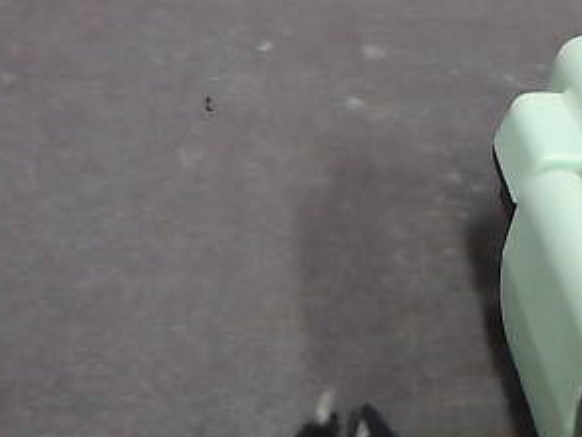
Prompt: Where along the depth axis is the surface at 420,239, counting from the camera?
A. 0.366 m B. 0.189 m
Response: A.

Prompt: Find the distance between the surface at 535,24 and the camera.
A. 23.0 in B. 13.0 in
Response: A.

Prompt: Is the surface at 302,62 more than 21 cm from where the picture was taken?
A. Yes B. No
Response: A.

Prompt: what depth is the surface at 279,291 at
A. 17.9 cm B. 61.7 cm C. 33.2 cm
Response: C.

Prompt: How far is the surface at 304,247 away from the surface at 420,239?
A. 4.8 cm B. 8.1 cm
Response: A.

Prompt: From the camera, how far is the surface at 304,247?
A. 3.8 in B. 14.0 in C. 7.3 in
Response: B.

